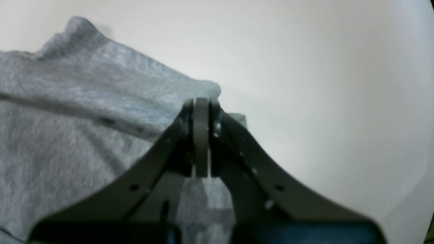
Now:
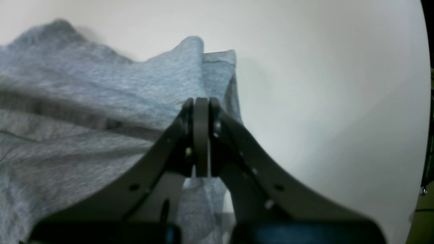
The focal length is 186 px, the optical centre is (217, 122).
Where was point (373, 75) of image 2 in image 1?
[393, 167]
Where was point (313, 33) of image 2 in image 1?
[331, 124]
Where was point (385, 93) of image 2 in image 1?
[405, 186]
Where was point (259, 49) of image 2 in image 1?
[273, 143]
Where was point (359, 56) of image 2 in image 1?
[379, 147]
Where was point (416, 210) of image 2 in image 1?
out of view
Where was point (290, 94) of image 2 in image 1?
hidden
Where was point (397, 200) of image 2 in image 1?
out of view
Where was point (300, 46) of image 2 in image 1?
[316, 139]
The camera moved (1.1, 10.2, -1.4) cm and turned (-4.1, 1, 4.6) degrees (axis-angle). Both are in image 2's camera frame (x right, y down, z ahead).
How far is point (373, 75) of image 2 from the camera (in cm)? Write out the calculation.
Match in image 1: (393, 167)
Lens distortion: small
Without the rotation = (393, 167) rotated by (4.1, -1, -4.6) degrees = (387, 139)
Disparity in y = 139 - 75 = 64 px
Pixels from centre = 139 - 122 = 17 px
Depth = (focal length · move down - pixels from centre · move ahead) / disparity = (186 · 10.2 - 17 · (-1.4)) / 64 = (1897.2 - (-23.8)) / 64 = 1921 / 64 = 30.0 cm
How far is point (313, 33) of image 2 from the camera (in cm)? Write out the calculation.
Match in image 1: (331, 124)
Lens distortion: small
Without the rotation = (331, 124) rotated by (4.1, -1, -4.6) degrees = (326, 102)
Disparity in y = 102 - 33 = 69 px
Pixels from centre = 102 - 122 = -20 px
Depth = (focal length · move down - pixels from centre · move ahead) / disparity = (186 · 10.2 - (-20) · (-1.4)) / 69 = (1897.2 - 28) / 69 = 1869.2 / 69 = 27.1 cm
